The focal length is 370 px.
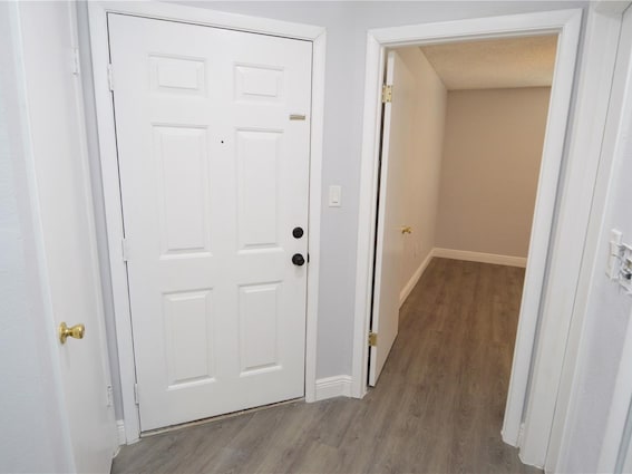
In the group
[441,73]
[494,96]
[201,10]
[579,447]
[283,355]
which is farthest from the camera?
[494,96]

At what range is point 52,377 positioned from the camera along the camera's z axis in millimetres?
1026

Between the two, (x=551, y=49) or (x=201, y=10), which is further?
(x=551, y=49)

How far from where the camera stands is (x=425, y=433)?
194cm

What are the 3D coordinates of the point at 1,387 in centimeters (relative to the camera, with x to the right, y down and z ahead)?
(-76, 36, 91)

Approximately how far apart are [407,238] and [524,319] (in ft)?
6.43

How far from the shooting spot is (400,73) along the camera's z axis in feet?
6.87

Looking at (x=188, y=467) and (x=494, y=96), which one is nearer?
(x=188, y=467)

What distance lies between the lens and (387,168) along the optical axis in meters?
2.05

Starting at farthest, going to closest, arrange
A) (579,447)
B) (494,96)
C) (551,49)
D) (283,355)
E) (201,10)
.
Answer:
(494,96), (551,49), (283,355), (201,10), (579,447)

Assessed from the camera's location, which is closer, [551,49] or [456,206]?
[551,49]

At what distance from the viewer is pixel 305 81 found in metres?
1.80

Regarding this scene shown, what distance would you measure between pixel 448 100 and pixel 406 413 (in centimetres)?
430

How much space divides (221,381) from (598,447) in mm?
1598

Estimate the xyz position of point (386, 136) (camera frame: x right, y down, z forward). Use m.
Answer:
(0.38, -0.54, 2.01)

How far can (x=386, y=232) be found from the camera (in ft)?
7.12

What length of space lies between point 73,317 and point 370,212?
139 cm

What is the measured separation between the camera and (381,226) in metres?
2.12

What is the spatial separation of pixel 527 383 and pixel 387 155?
52.2 inches

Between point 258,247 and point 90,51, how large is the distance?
1.06 meters

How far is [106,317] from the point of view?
66.6 inches

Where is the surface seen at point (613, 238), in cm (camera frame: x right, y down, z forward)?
(81, 0, 101)

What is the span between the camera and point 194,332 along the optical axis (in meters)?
1.86
